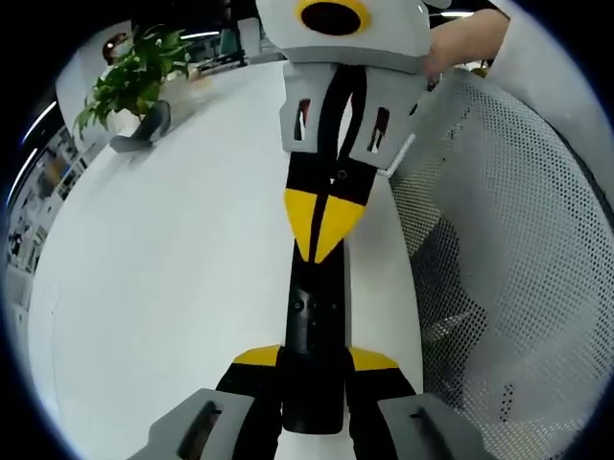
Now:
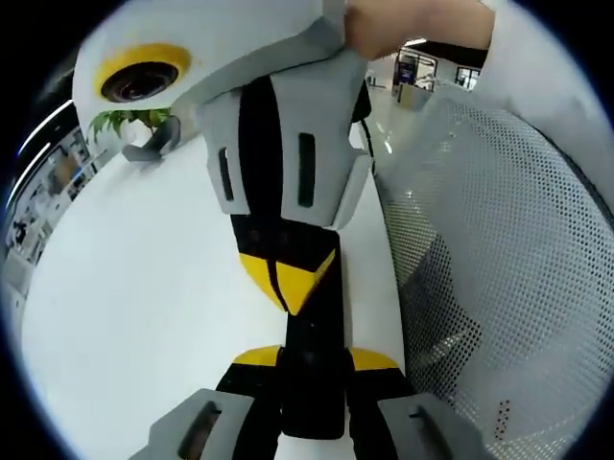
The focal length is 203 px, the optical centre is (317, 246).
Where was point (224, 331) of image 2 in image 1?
[233, 329]
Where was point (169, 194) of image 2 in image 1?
[162, 182]
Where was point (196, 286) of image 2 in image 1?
[198, 282]
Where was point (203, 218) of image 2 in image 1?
[201, 207]
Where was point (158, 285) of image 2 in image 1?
[159, 283]
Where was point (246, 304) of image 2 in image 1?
[254, 299]
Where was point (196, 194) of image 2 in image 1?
[190, 180]
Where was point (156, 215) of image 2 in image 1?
[150, 206]
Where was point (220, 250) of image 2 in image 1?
[221, 241]
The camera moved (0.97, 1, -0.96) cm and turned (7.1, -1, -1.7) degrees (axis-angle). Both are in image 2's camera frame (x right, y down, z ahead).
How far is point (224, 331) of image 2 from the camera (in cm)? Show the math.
Match in image 1: (233, 329)
Lens distortion: too large to triangulate
Depth ~ 13.1 cm
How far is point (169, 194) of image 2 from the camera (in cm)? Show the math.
Match in image 1: (162, 182)
Lens distortion: too large to triangulate
Depth ~ 24.4 cm
